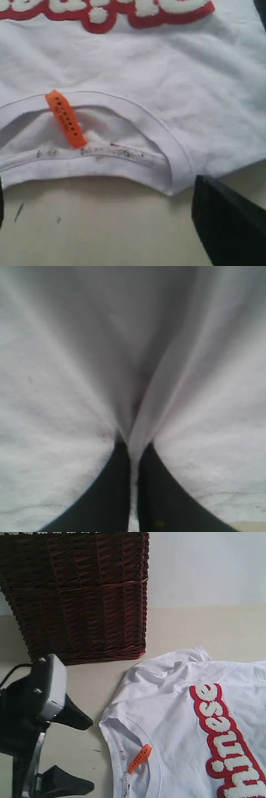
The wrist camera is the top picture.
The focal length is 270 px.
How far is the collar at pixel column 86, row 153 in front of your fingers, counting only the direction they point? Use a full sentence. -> Only counting the approach direction, the collar at pixel column 86, row 153 is forward of the fingertip plane by 10.3 centimeters.
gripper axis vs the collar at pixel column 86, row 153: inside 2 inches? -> yes
